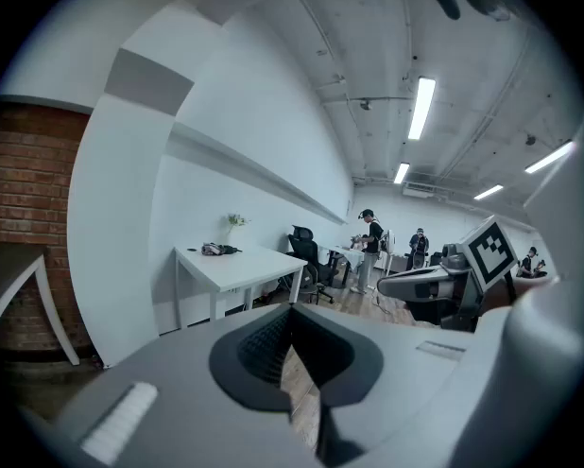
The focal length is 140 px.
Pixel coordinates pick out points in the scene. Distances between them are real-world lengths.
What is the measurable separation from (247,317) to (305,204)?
90.65 inches

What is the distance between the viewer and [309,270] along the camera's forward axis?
1.668 m

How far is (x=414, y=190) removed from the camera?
3.993 meters

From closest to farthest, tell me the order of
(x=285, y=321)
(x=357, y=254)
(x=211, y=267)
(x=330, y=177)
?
(x=285, y=321) < (x=211, y=267) < (x=357, y=254) < (x=330, y=177)

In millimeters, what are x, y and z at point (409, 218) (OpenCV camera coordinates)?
(4370, -554, 4430)

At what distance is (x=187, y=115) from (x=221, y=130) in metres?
0.238

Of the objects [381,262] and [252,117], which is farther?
[381,262]

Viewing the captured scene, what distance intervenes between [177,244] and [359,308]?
2.443 metres

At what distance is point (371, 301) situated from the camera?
2279 mm

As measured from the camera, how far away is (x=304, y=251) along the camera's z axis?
1.748 m

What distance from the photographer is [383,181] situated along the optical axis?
15.071 ft

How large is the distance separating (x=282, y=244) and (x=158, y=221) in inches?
56.04

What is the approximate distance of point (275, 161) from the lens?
125.1 cm

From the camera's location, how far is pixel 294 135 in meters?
1.424

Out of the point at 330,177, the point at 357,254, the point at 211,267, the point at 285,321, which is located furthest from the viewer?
the point at 330,177

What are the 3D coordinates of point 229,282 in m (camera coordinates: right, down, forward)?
(-0.257, 0.198, 0.539)

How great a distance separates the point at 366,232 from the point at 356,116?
3.936m

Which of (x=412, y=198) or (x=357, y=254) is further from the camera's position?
(x=412, y=198)

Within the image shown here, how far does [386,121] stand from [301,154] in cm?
224.3

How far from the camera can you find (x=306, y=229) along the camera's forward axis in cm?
169.3

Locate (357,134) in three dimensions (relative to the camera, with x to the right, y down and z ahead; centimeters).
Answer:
(143.7, -215.9, 257.8)

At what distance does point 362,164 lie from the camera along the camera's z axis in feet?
12.673

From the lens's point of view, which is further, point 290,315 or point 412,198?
point 412,198
